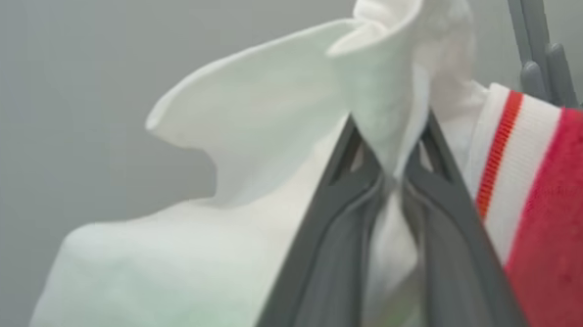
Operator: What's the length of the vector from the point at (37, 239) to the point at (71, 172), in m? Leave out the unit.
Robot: 0.065
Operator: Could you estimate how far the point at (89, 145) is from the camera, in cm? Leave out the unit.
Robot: 46.6
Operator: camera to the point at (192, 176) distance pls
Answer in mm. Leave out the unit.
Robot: 520
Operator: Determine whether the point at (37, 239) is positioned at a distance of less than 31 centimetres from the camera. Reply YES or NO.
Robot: NO
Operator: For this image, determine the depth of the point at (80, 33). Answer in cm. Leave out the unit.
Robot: 42.7
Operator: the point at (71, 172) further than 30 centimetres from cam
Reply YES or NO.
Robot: YES
